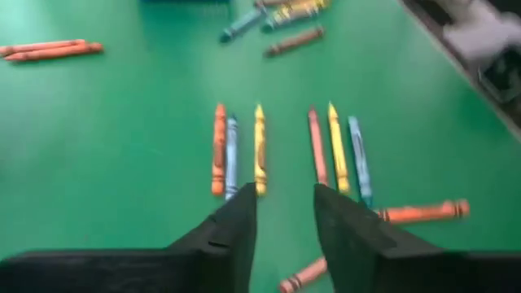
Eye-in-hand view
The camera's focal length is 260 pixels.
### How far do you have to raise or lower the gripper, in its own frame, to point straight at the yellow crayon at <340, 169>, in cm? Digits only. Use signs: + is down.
3.5

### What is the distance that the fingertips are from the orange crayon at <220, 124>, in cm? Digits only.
14.0

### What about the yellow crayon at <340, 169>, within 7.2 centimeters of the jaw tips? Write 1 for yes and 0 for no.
0

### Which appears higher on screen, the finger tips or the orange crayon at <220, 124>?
the orange crayon at <220, 124>

